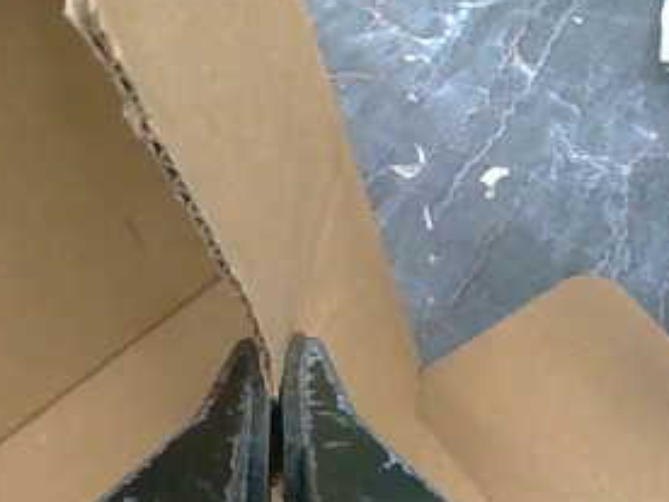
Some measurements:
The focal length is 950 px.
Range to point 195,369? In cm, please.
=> 25.6
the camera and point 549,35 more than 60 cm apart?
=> No.
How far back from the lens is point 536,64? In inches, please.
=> 11.6
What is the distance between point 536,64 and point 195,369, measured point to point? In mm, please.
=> 139
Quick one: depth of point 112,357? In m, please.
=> 0.259
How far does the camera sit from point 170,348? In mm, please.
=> 259
